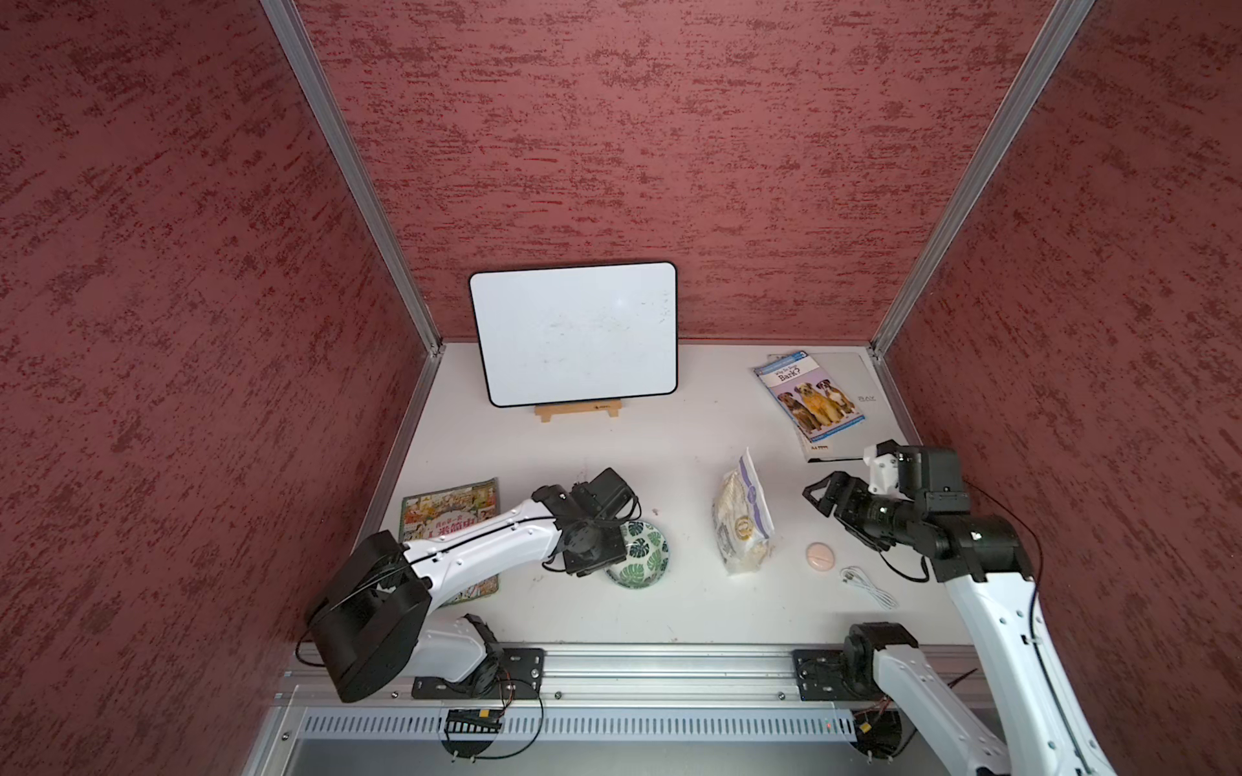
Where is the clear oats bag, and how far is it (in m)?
(744, 527), 0.767 m
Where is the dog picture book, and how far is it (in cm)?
(821, 411), 106.4 cm
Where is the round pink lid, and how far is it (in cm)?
(820, 555), 87.1 cm
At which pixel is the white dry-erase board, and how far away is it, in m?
(556, 335), 0.975 m
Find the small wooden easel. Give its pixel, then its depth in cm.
(613, 407), 106.9 cm
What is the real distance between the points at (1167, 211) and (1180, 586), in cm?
47.1
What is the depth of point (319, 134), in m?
0.835
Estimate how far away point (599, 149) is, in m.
0.882
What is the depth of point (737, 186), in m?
0.942
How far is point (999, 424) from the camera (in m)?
0.864
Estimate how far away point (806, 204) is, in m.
0.968
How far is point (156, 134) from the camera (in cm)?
54.5
